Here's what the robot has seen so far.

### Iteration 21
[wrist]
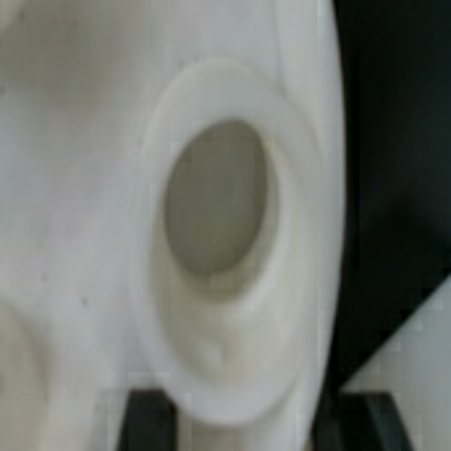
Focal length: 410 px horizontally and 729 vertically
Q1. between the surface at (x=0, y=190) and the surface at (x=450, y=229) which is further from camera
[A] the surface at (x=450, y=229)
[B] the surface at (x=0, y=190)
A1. [A] the surface at (x=450, y=229)

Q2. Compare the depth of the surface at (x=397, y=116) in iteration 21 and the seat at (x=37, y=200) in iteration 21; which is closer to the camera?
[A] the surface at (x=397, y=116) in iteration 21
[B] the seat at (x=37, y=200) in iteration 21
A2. [B] the seat at (x=37, y=200) in iteration 21

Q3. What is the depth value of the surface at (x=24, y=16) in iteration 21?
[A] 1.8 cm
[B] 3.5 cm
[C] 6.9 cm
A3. [C] 6.9 cm


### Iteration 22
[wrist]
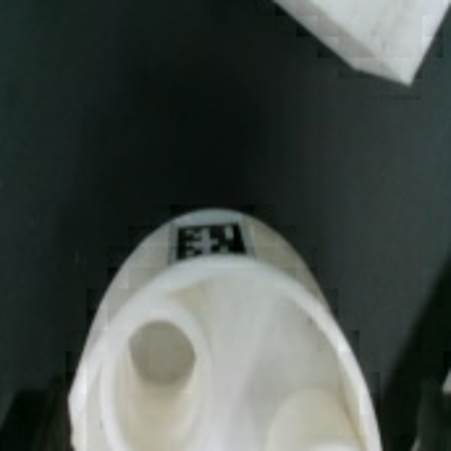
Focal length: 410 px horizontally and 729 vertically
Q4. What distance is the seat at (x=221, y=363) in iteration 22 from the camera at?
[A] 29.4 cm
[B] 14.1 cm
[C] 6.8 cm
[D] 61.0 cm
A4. [B] 14.1 cm

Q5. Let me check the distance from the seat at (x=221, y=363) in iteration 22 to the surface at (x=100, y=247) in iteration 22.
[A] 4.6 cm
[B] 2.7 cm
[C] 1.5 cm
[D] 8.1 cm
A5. [A] 4.6 cm


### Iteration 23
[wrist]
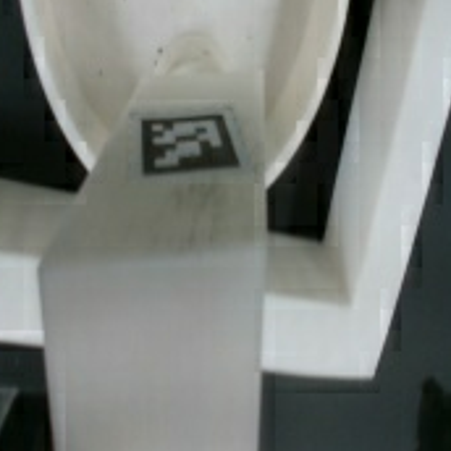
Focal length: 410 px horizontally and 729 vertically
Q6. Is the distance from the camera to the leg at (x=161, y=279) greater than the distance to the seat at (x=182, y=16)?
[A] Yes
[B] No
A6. [B] No

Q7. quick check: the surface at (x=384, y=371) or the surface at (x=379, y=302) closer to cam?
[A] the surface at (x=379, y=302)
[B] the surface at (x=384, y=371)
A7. [A] the surface at (x=379, y=302)

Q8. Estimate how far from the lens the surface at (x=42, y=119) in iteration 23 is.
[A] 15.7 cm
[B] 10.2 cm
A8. [A] 15.7 cm

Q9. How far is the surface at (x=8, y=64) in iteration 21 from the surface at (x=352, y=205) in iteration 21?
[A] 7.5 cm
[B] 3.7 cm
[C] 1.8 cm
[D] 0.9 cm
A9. [A] 7.5 cm

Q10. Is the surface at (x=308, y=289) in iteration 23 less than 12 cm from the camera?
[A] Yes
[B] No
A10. [B] No

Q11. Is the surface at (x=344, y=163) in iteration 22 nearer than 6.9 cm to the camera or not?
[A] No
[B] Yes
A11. [A] No

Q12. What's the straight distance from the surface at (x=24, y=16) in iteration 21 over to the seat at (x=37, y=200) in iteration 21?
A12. 1.8 cm.

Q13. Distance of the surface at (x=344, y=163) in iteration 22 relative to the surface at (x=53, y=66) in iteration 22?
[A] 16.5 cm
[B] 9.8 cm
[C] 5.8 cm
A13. [B] 9.8 cm

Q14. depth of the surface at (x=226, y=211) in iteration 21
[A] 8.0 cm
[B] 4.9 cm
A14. [A] 8.0 cm

